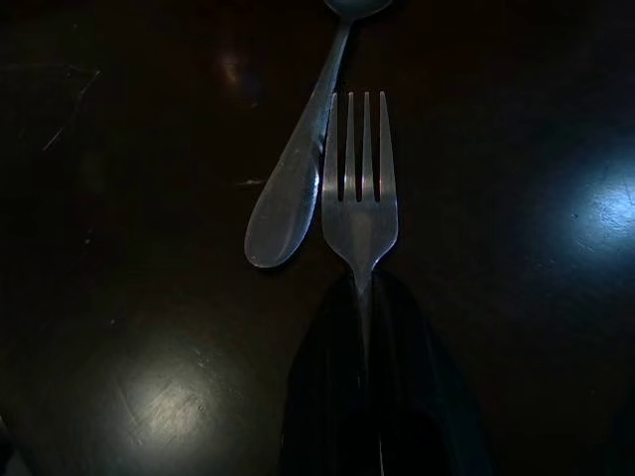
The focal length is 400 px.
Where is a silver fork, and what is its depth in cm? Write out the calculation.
Position in the image: (360, 228)
Endpoints: (324, 236), (396, 233)
Size in the image = sqrt((396 - 324)**2 + (236 - 233)**2) = 72 px
True size ~ 2.1 cm
Distance = focal length * true size / size in the image = 400 * 2.1 / 72 = 11.7 cm
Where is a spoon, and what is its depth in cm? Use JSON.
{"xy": [283, 210], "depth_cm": 11.9}
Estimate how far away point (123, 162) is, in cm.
13.1
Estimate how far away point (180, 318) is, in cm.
11.6
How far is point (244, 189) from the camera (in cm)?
12.1
